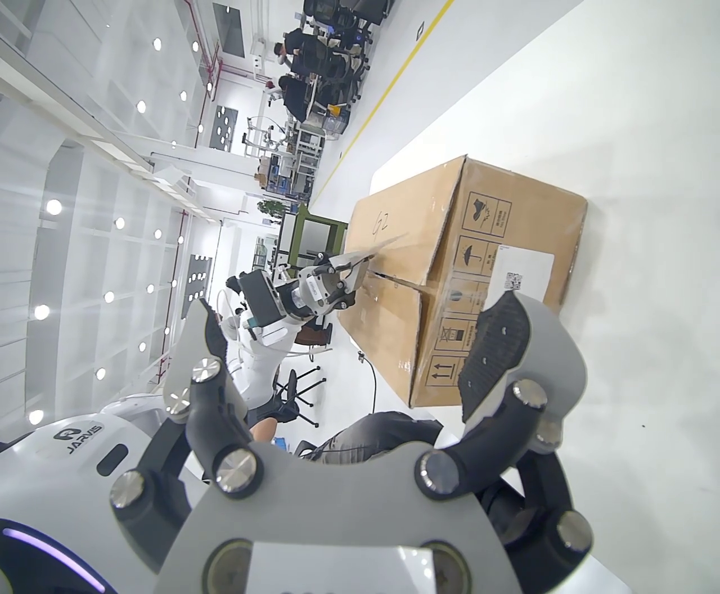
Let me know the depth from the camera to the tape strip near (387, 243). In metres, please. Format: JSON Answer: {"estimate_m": 0.357}
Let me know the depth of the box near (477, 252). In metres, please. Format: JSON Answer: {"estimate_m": 0.254}
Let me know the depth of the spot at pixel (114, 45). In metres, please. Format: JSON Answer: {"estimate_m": 3.589}
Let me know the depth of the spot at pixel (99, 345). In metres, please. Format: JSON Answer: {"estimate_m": 4.522}
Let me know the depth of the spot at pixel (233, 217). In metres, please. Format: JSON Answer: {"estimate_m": 6.327}
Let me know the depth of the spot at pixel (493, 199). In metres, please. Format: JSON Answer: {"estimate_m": 0.248}
